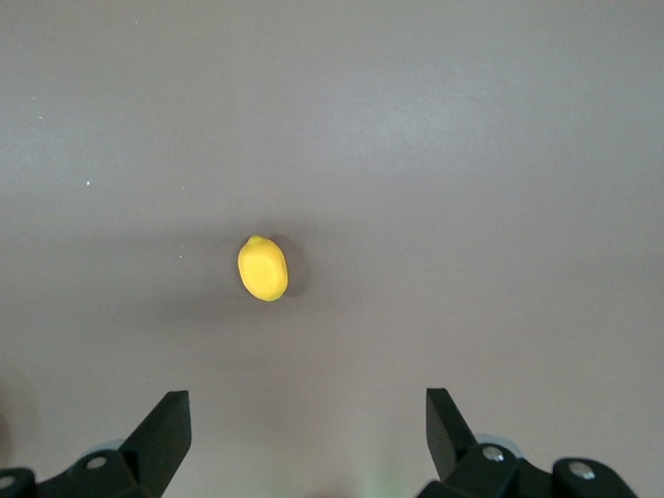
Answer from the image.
### What's the distance to point x=125, y=31 from the camera position?
approx. 0.511 meters

### dist point x=382, y=296 to point x=125, y=31?
approx. 0.491 meters

### How much distance separates the camera from point x=382, y=296?
approx. 0.583 meters

